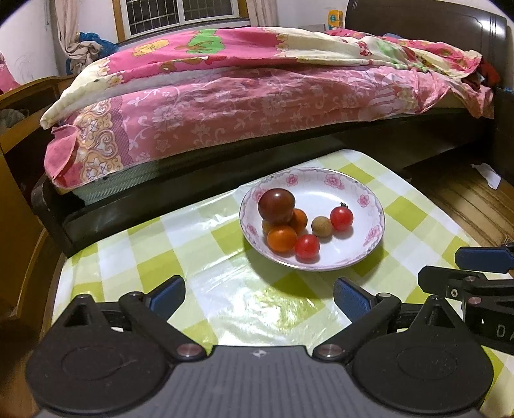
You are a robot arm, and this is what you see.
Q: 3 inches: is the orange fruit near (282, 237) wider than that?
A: No.
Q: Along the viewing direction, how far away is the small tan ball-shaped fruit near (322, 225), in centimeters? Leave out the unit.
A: 27.6
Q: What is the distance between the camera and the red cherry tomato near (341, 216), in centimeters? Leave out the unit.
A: 27.6
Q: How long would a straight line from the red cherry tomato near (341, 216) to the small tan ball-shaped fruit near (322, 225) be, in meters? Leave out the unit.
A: 0.027
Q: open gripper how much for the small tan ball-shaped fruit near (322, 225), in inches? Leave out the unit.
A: 1.0
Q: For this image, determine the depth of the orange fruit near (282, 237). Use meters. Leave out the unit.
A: 0.258
